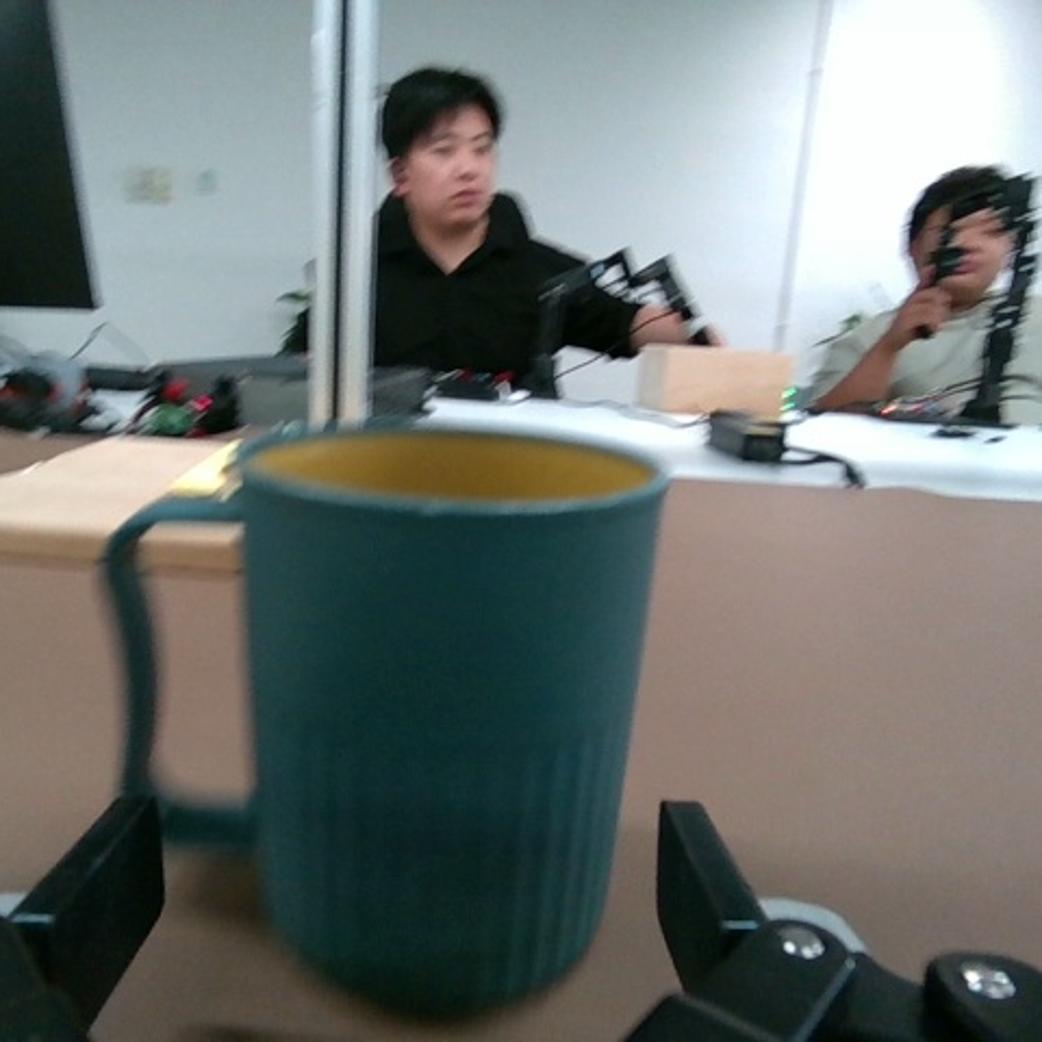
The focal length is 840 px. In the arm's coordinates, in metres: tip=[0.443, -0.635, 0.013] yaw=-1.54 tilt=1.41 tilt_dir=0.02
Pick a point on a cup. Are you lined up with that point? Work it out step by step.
Cup: at (446, 708)
Going straight down, the gripper lands at: (405, 941)
Gap right in the image ≈ 0.005 m
Gap up in the image ≈ -0.020 m (as if seen from straight overhead; perspective puts the point's pixel above the landing spot)
Image right, in the arm's axes = (cos(yaw), sin(yaw)) = (cos(-1.54), sin(-1.54)) = (0.031, -1.000)
Image up, in the arm's axes = (-sin(yaw), cos(yaw)) = (1.000, 0.031)
Move = gap right * image right + gap up * image up = 0.005 * (0.031, -1.000) + (-0.020) * (1.000, 0.031) = (-0.020, -0.006) m
New position = tip + move = (0.443, -0.635) + (-0.020, -0.006) = (0.423, -0.641) m
Distance to move = sqrt((-0.020)^2 + (-0.006)^2) = 0.021 m
Lined up (within 0.02 m)? 0.021 >= 0.02, so no
